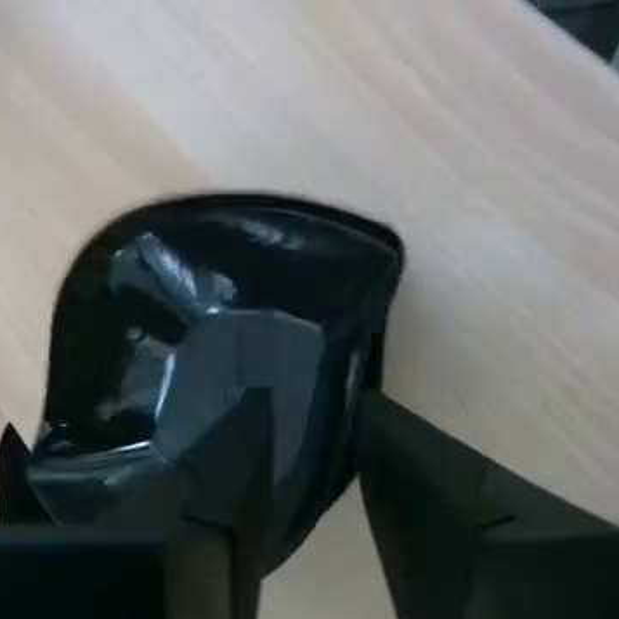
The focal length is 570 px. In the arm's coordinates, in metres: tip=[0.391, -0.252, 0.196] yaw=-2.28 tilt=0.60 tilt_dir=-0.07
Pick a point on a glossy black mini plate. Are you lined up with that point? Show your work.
Glossy black mini plate: at (208, 375)
Going straight down, the gripper lands at: (317, 410)
Offset right in the image: about -0.023 m
Offset up in the image: about 0.007 m
Image right, in the arm's axes = (cos(yaw), sin(yaw)) = (cos(-2.28), sin(-2.28)) = (-0.651, -0.759)
Image up, in the arm's axes = (-sin(yaw), cos(yaw)) = (0.759, -0.651)
Move = offset right * image right + offset up * image up = -0.023 * (-0.651, -0.759) + 0.007 * (0.759, -0.651) = (0.020, 0.013) m
Goal = tip + move = (0.391, -0.252) + (0.020, 0.013) = (0.411, -0.239) m
Length of the move = sqrt(0.020^2 + 0.013^2) = 0.024 m
Lined up (within 0.02 m)? 0.024 >= 0.02, so no
